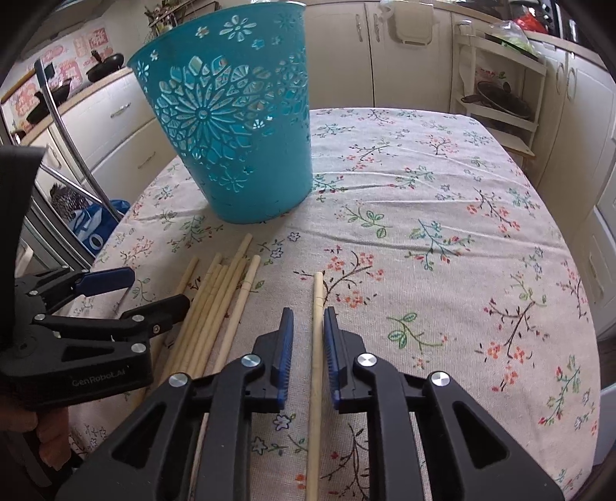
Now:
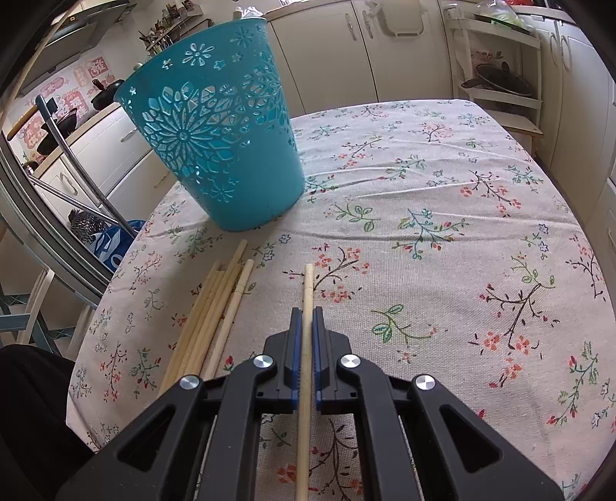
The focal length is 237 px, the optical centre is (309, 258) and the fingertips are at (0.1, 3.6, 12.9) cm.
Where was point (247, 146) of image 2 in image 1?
[268, 136]
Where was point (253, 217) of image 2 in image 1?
[260, 211]
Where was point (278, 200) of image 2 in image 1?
[288, 196]
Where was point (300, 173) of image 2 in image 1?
[310, 170]
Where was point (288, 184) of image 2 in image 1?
[298, 179]
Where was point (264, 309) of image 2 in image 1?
[275, 310]
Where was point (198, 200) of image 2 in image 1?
[203, 187]
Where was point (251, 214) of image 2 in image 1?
[258, 207]
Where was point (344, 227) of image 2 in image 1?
[357, 231]
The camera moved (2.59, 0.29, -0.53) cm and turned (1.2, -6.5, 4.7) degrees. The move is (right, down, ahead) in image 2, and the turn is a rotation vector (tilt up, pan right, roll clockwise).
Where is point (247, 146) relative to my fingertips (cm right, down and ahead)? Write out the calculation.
In image 1: (268, 136)
Lens distortion: large, but it has little effect on this depth
With the camera's turn undone = (268, 136) rotated by (-1.2, 6.5, -4.7) degrees = (286, 147)
Disparity in x = 286 − 247 = 39 px
Pixels from centre = 286 − 309 = -23 px
Depth = (focal length × move right − pixels from centre × move ahead) ÷ disparity = (237 × 2.59 − (-23) × (-0.53)) ÷ 39 = (613.83 − 12.19) ÷ 39 = 601.64 ÷ 39 = 15.4 cm
Right of the camera ≈ -4.5 cm
Down from the camera ≈ -8.1 cm
Offset = (right, down, depth) − fingertips = (-4.5, -8.1, 15.4) − (0.1, 3.6, 12.9) = (-4.6, -11.7, 2.5) cm
Would closing now pinch that exact spot? no
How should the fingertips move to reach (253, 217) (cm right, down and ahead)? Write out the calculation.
In image 1: (260, 211)
Lens distortion: small
With the camera's turn undone = (260, 211) rotated by (-1.2, 6.5, -4.7) degrees = (284, 220)
Disparity in x = 284 − 253 = 31 px
Pixels from centre = 284 − 309 = -25 px
Depth = (focal length × move right − pixels from centre × move ahead) ÷ disparity = (237 × 2.59 − (-25) × (-0.53)) ÷ 31 = (613.83 − 13.25) ÷ 31 = 600.58 ÷ 31 = 19.4 cm
Right of the camera = (x − centre x) × depth ÷ focal length = (253 − 309) × 19.4 ÷ 237 = -4.6 cm
Down from the camera = (y − centre y) × depth ÷ focal length = (217 − 258) × 19.4 ÷ 237 = -3.4 cm
Offset = (right, down, depth) − fingertips = (-4.6, -3.4, 19.4) − (0.1, 3.6, 12.9) = (-4.7, -7.0, 6.5) cm
Would closing now pinch that exact spot? no
